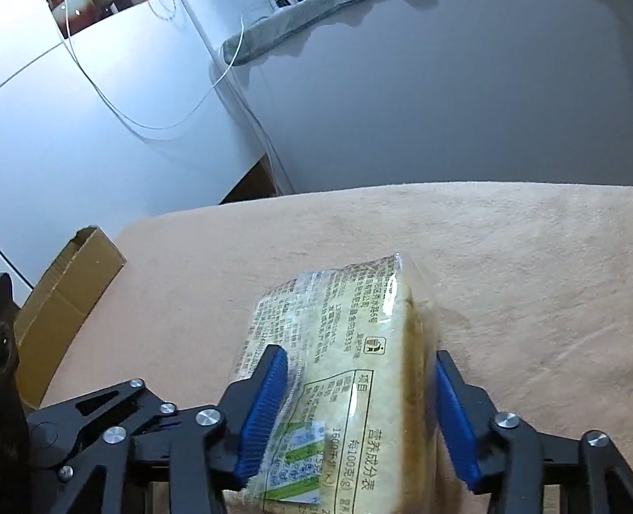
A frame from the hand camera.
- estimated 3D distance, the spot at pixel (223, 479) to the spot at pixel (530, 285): 15 centimetres
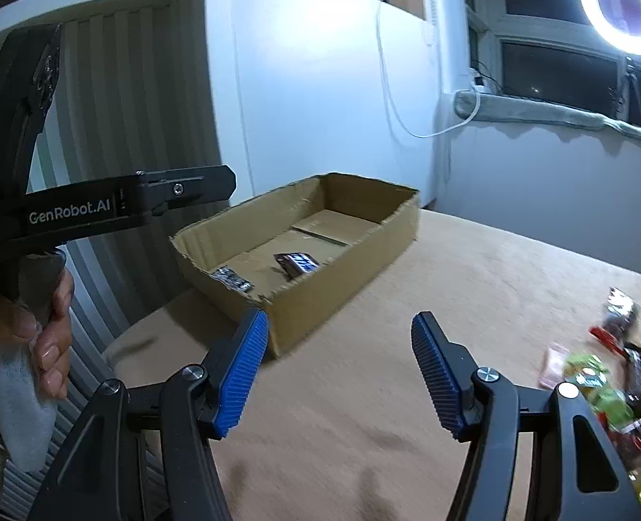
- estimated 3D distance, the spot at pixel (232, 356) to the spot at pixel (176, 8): 45 centimetres
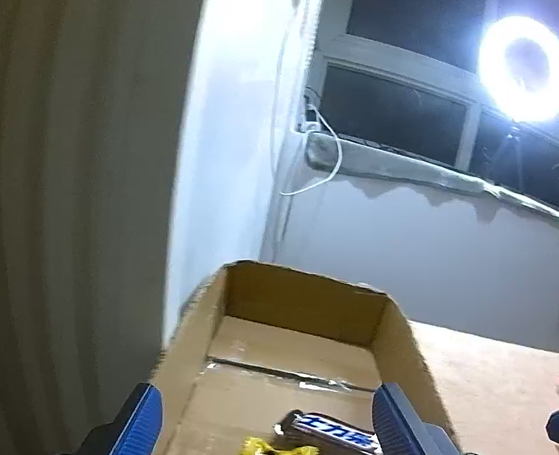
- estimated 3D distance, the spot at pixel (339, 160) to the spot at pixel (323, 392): 60 centimetres
